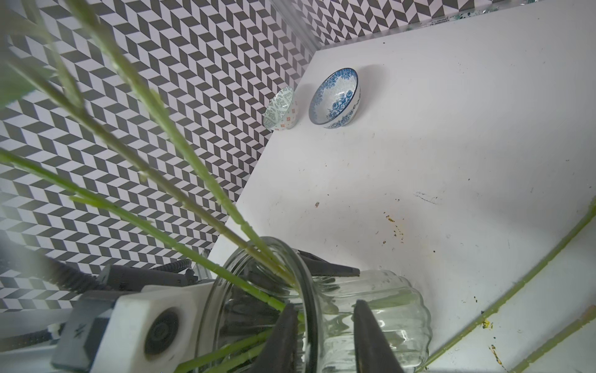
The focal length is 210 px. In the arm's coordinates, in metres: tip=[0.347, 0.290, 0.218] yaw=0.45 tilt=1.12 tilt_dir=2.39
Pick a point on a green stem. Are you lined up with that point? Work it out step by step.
Green stem: at (532, 275)
Going straight down, the gripper lands at: (307, 310)
Offset right in the picture ≈ 0.109 m
Offset up in the picture ≈ 0.033 m
Picture right, in the arm's axes = (cos(yaw), sin(yaw)) = (cos(0.45), sin(0.45)) = (0.900, 0.435)
Picture up, in the arm's axes = (-sin(yaw), cos(yaw)) = (-0.435, 0.900)
Move = offset right × picture right + offset up × picture up = 0.109 × (0.900, 0.435) + 0.033 × (-0.435, 0.900) = (0.084, 0.077) m
New position = tip + move = (0.347, 0.290) + (0.084, 0.077) = (0.431, 0.367) m
Distance to move = √(0.084² + 0.077²) = 0.114 m
Lined up (within 0.02 m)? 0.114 ≥ 0.02, so no
